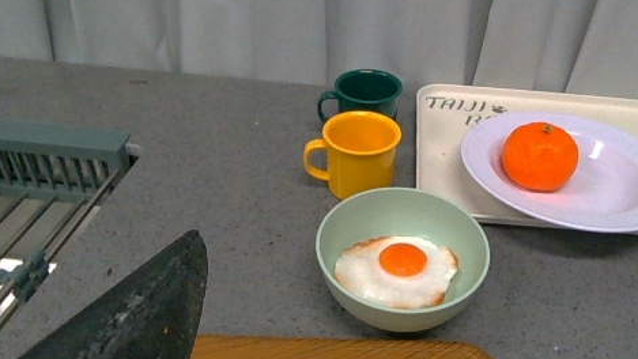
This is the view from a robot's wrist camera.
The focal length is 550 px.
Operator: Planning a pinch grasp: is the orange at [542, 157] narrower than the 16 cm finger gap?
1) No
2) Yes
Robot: 2
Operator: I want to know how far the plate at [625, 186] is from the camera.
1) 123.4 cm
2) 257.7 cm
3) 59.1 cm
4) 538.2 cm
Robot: 3
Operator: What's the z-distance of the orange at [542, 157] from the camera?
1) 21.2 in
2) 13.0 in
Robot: 1
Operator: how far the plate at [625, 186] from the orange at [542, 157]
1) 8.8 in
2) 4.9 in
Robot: 2
